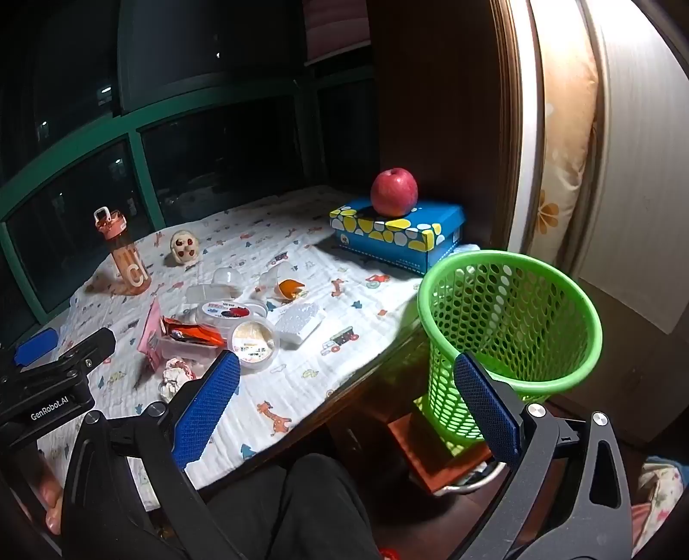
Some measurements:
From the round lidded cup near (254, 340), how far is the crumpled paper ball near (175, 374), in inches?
about 4.7 in
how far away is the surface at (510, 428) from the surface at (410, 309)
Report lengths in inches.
about 12.3 in
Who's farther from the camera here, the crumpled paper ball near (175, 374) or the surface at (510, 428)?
the crumpled paper ball near (175, 374)
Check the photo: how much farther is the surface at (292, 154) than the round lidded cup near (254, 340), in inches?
about 23.1 in
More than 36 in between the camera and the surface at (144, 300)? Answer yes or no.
no
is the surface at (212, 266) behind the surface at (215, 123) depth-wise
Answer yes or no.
no
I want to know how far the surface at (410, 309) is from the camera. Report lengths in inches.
about 14.6 in
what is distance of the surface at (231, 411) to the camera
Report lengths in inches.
about 10.5 in
